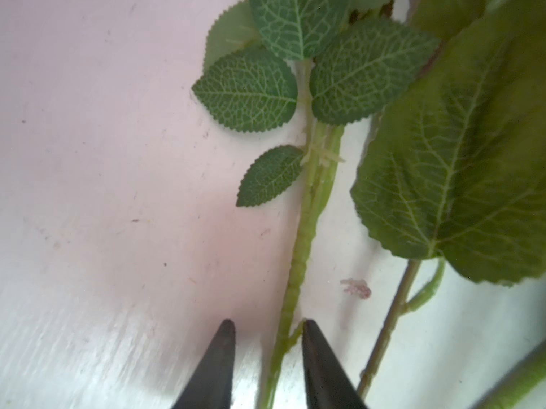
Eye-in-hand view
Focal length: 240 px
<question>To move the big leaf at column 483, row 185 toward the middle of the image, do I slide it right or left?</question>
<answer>left</answer>
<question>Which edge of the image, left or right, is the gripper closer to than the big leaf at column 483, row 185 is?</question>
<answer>left</answer>
